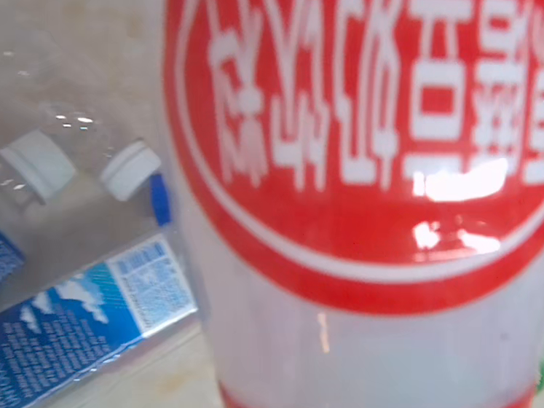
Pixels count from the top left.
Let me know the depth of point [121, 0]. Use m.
0.364 m
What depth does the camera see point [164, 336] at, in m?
0.296 m
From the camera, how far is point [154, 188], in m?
0.295 m
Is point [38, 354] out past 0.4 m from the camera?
no
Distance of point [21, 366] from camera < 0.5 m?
yes
